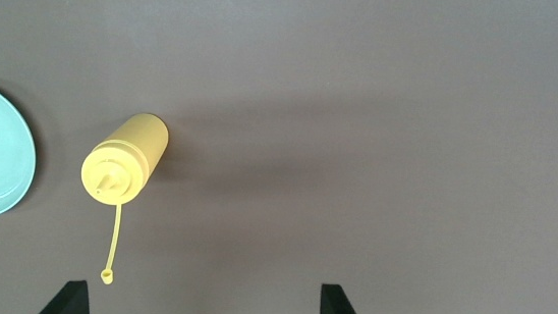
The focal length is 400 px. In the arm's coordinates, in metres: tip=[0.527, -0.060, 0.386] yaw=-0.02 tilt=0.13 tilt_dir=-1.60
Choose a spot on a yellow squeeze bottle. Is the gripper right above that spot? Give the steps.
Yellow squeeze bottle: at (125, 169)
Going straight down, the gripper lands at: (224, 123)
Gap right in the picture ≈ -0.093 m
Gap up in the picture ≈ -0.014 m
Picture right, in the arm's axes = (cos(yaw), sin(yaw)) = (cos(-0.02), sin(-0.02)) = (1.000, -0.020)
Picture up, in the arm's axes = (-sin(yaw), cos(yaw)) = (0.020, 1.000)
Move = gap right × picture right + gap up × picture up = -0.093 × (1.000, -0.020) + (-0.014) × (0.020, 1.000) = (-0.093, -0.012) m
New position = tip + move = (0.527, -0.060) + (-0.093, -0.012) = (0.434, -0.072) m
Length of the move = √((-0.093)² + (-0.012)²) = 0.094 m
Lined up (within 0.02 m)? 0.094 ≥ 0.02, so no
